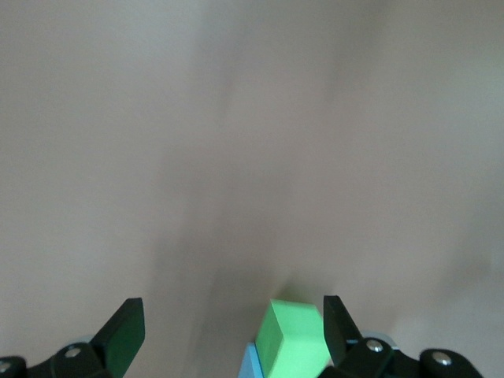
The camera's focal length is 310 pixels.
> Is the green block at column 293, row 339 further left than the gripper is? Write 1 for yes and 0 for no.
0
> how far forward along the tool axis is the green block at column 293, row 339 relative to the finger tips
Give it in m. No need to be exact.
0.13 meters more.
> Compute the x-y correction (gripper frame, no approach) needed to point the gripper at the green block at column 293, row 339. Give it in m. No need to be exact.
It's 0.05 meters to the right and 0.10 meters down in the gripper's frame.
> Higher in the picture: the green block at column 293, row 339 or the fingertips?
In the picture, the fingertips appear higher than the green block at column 293, row 339.
